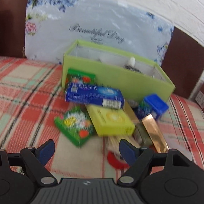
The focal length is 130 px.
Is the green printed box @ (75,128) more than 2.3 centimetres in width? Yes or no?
Yes.
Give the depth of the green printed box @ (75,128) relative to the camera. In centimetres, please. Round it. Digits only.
22
